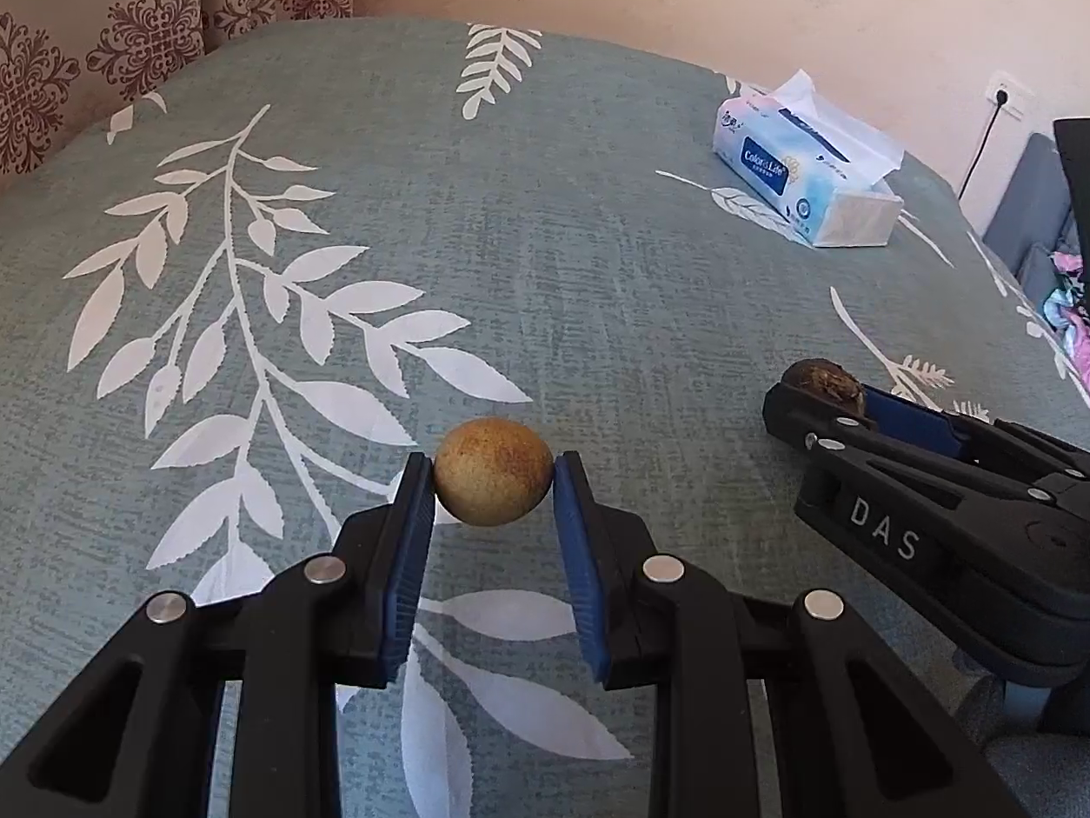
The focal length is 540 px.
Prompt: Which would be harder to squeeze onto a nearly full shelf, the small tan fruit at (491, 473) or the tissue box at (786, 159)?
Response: the tissue box

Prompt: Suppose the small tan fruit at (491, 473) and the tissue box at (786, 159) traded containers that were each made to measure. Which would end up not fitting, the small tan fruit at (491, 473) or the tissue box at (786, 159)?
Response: the tissue box

